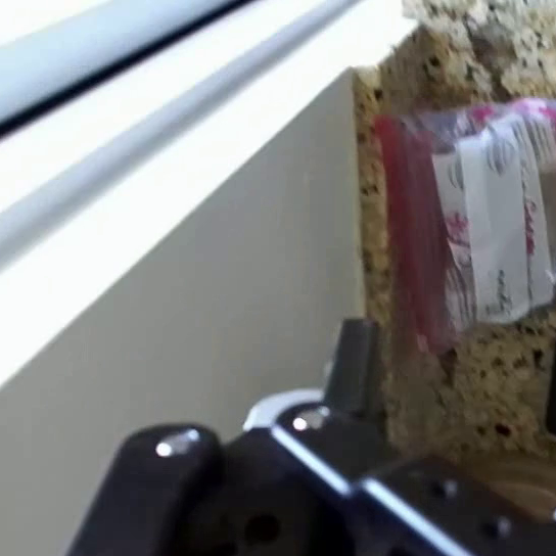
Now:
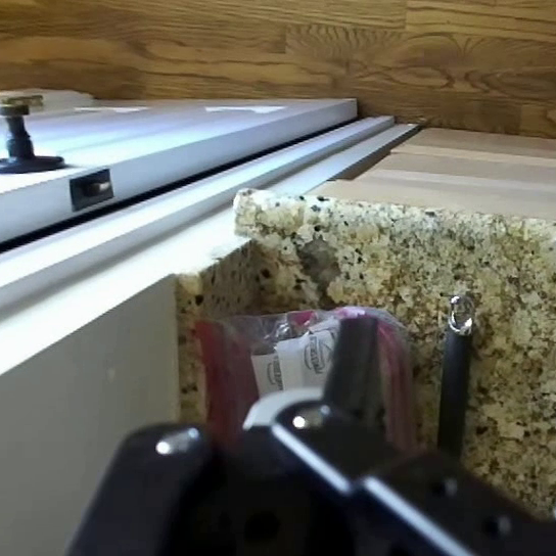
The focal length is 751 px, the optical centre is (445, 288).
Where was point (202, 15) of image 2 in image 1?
out of view
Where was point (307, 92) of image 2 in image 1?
out of view
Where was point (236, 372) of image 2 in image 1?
[417, 173]
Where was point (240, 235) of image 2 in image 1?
[408, 18]
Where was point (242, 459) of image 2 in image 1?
on the gripper
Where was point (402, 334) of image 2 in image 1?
out of view
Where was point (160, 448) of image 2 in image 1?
on the gripper
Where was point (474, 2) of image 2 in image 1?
out of view
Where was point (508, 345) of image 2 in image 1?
out of view
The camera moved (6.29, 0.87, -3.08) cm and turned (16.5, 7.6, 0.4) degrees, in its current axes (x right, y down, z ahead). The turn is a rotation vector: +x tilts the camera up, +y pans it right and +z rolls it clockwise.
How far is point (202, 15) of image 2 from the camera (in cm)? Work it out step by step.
Same point in image 1: out of view, so can't triangulate
Depth by eye ≈ 154.9 cm
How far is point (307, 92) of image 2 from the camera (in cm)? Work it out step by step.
Same point in image 1: out of view, so can't triangulate
Depth by eye ≈ 157.0 cm
